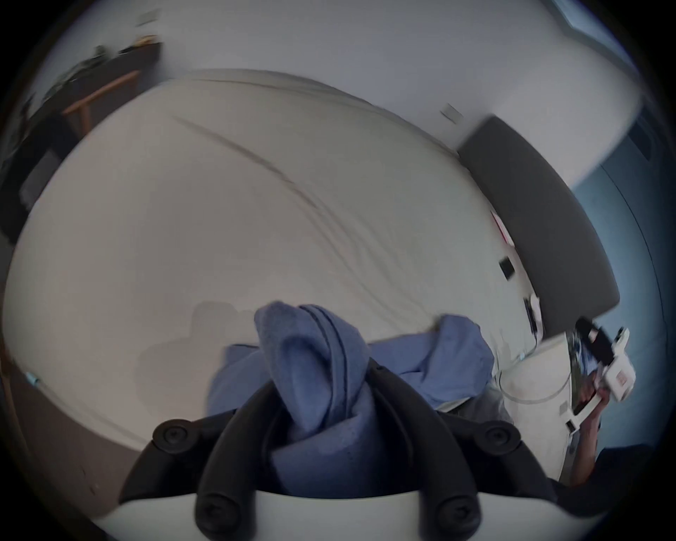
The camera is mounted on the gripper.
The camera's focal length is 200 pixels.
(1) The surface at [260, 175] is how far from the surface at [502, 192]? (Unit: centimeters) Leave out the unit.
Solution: 130.6
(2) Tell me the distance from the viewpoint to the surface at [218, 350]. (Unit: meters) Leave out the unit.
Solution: 0.195
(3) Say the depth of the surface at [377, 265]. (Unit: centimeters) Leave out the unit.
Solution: 35.9
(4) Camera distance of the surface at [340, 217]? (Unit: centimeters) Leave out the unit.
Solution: 37.1
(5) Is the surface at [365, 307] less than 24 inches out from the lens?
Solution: yes
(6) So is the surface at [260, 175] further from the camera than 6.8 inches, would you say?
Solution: yes
